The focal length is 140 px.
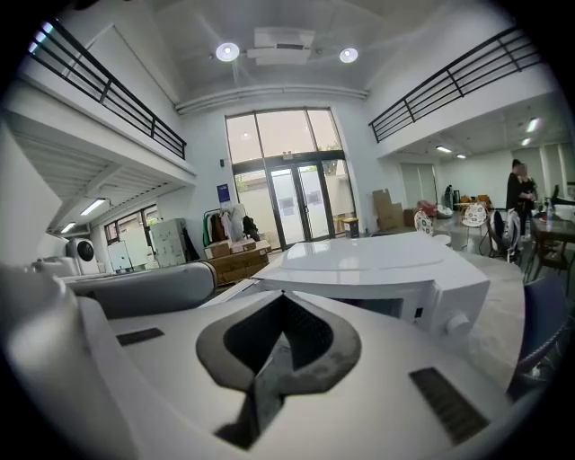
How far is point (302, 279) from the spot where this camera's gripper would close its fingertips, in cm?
15.0

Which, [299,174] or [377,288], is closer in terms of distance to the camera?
[377,288]

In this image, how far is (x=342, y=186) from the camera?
379.7cm

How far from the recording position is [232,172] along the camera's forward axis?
10.869ft

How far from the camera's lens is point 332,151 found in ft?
11.91

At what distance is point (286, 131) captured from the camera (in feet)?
11.44

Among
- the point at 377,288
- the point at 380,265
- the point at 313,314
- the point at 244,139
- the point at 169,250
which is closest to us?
the point at 313,314

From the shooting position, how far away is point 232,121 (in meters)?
3.26

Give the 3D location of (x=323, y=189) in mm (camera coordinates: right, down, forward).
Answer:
(1060, -1155, 3746)

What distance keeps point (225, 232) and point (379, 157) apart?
15.825ft

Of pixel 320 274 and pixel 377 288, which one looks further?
pixel 320 274

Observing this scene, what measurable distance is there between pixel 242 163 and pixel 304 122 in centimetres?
226.5

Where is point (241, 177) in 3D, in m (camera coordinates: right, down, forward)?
(-1.244, -1.410, 3.460)

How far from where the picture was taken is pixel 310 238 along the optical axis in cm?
380.6

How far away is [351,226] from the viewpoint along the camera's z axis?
3521 millimetres

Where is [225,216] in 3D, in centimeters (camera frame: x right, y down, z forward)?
(-145.4, -28.8, 302.0)

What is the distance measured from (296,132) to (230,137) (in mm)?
1940

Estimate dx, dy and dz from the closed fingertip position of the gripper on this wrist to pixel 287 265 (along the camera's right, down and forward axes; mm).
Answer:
(9, 37, 222)

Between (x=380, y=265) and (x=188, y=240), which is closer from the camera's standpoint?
(x=380, y=265)

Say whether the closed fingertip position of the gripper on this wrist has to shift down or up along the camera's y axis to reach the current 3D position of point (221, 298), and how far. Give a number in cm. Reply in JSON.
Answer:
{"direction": "down", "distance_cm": 7.7}

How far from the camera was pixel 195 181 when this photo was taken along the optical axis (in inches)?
124.84

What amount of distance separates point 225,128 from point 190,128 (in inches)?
45.29

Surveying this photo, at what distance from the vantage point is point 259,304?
0.268 ft

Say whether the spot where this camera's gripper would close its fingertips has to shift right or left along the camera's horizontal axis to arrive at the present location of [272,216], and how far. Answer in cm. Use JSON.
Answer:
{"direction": "left", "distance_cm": 37.9}

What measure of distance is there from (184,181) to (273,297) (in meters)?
3.93

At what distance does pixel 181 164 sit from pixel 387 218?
225.74 inches

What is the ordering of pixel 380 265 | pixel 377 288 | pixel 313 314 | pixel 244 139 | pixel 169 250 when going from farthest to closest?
pixel 244 139, pixel 169 250, pixel 380 265, pixel 377 288, pixel 313 314
